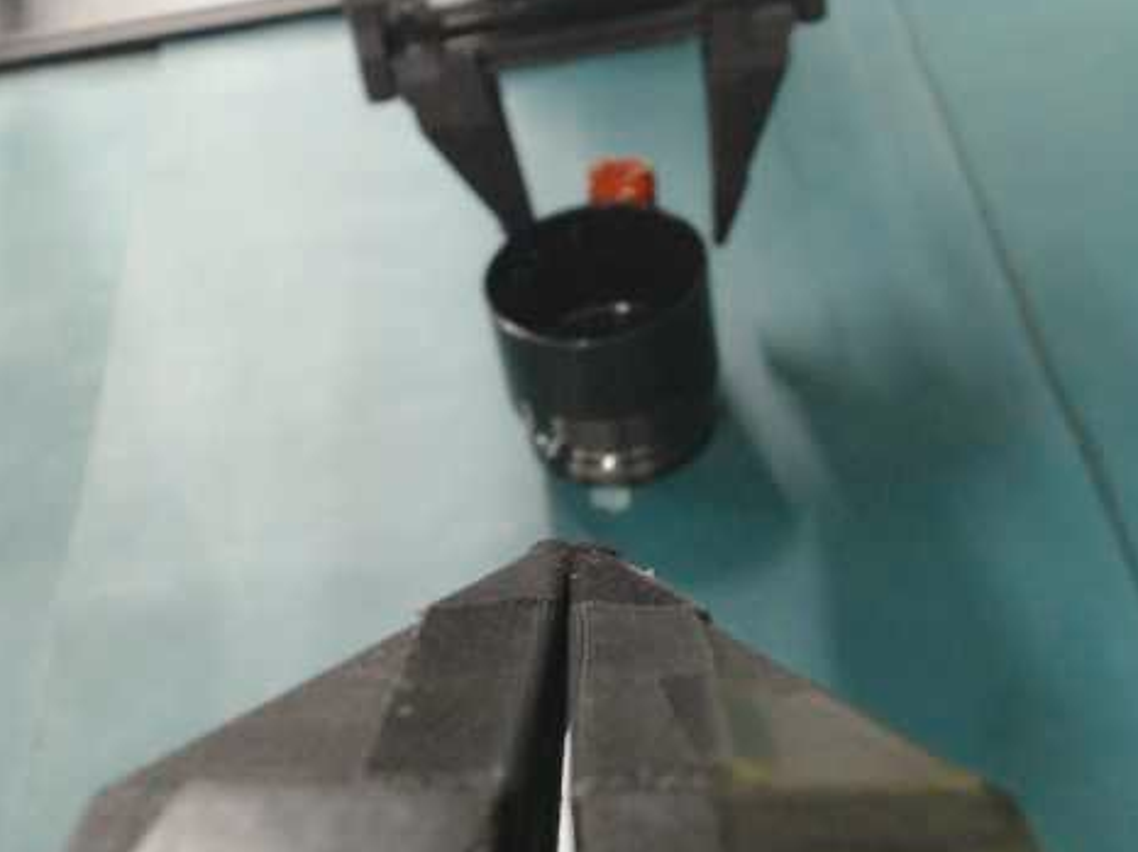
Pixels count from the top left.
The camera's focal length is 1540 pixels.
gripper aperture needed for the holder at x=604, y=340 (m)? Side to side, the width of the holder at x=604, y=340 is about 0.068 meters.
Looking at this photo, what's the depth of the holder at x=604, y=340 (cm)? In this image, the depth of the holder at x=604, y=340 is roughly 45.8 centimeters.
